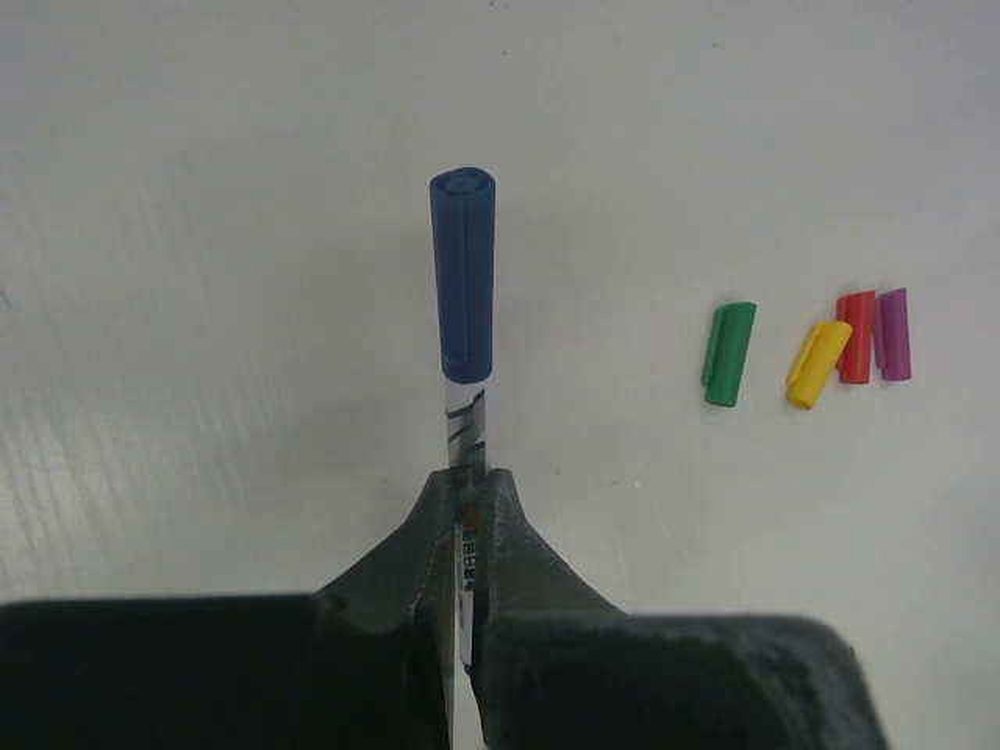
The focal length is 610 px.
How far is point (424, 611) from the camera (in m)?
0.07
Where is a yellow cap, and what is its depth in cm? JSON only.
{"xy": [824, 344], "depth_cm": 25.5}
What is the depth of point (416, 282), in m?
0.19
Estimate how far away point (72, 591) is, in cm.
15.4
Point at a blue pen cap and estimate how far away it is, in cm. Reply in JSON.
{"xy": [463, 194], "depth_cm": 10.7}
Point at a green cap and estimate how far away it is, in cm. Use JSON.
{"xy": [735, 319], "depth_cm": 23.4}
